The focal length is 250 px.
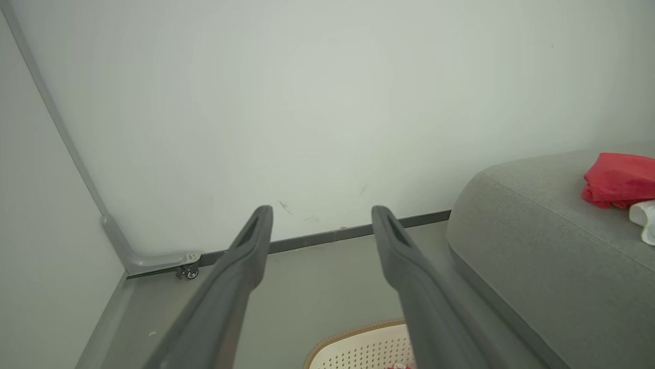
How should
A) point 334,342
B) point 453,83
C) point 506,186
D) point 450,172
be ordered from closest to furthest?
point 334,342
point 506,186
point 453,83
point 450,172

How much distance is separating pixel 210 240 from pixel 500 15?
111.5 centimetres

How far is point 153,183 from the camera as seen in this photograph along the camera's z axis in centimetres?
68.7

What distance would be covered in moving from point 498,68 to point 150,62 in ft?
3.22

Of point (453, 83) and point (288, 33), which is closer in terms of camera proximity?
point (288, 33)

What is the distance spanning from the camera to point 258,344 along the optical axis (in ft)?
1.97

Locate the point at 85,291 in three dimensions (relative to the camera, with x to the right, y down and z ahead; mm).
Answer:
(-570, 229, 550)

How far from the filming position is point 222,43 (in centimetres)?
58.4

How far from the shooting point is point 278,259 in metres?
0.85

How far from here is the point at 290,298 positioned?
714 mm

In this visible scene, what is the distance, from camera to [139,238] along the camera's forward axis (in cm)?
74.7

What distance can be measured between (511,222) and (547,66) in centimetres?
65.7

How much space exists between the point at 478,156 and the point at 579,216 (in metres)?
0.52

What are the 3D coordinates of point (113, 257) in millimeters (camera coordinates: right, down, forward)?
(-608, 177, 678)

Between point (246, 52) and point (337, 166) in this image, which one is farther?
point (337, 166)

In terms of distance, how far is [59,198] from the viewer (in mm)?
534

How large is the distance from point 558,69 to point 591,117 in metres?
0.33

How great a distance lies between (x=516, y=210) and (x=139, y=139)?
91.6 cm

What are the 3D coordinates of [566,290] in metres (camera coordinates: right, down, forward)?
(0.419, 0.169, 0.411)

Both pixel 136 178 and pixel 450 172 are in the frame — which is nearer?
pixel 136 178

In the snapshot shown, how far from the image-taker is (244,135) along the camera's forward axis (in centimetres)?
68.8

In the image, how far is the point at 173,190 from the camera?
2.327ft

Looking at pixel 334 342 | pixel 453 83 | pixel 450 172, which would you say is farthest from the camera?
pixel 450 172
